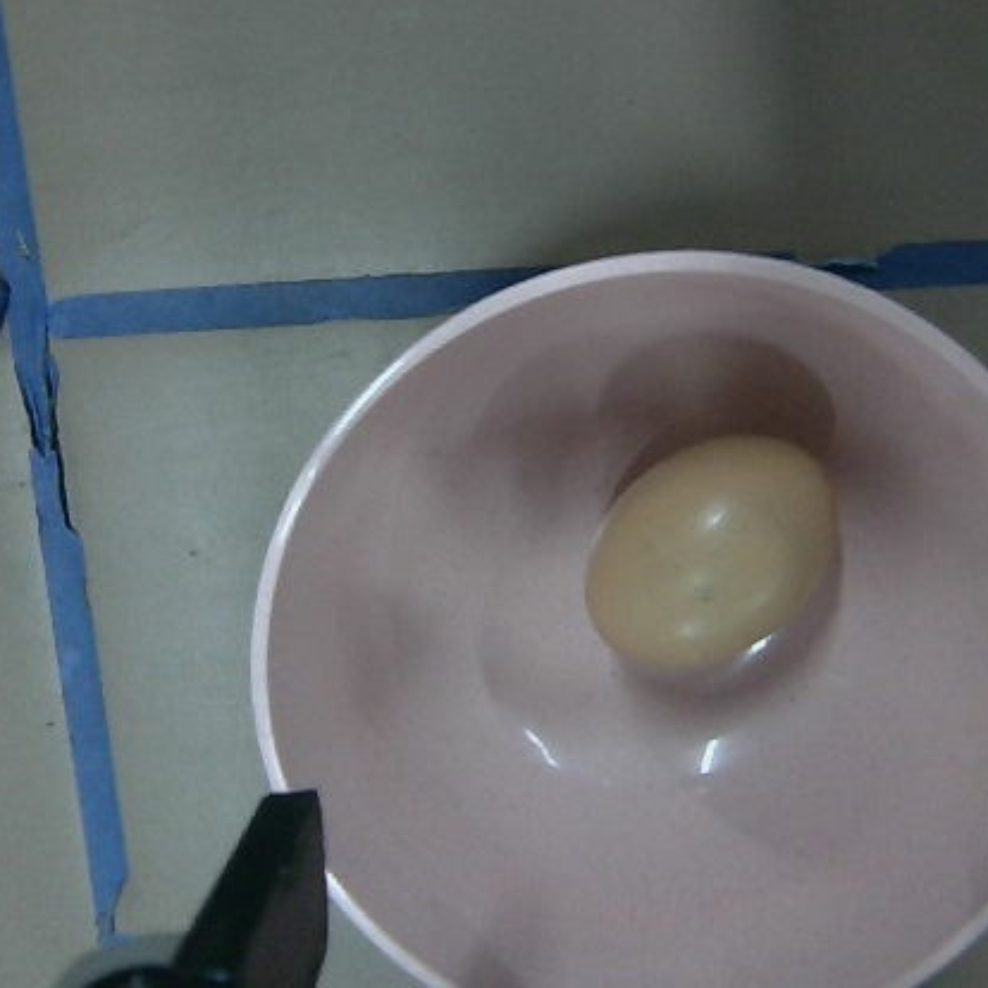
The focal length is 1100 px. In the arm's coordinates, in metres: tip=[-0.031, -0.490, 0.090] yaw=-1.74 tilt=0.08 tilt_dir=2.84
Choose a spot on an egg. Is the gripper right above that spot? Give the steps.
Egg: pixel (712, 552)
Spot straight below the gripper: (632, 646)
Offset right in the image ≈ 0.016 m
Offset up in the image ≈ 0.021 m
Image right, in the arm's axes = (cos(yaw), sin(yaw)) = (cos(-1.74), sin(-1.74)) = (-0.168, -0.986)
Image up, in the arm's axes = (-sin(yaw), cos(yaw)) = (0.986, -0.168)
Move = offset right × image right + offset up × image up = 0.016 × (-0.168, -0.986) + 0.021 × (0.986, -0.168) = (0.018, -0.019) m
Target = tip + move = (-0.031, -0.490) + (0.018, -0.019) = (-0.013, -0.509) m
Length of the move = √(0.018² + (-0.019)²) = 0.026 m
Lined up (within 0.02 m)? 0.026 ≥ 0.02, so no
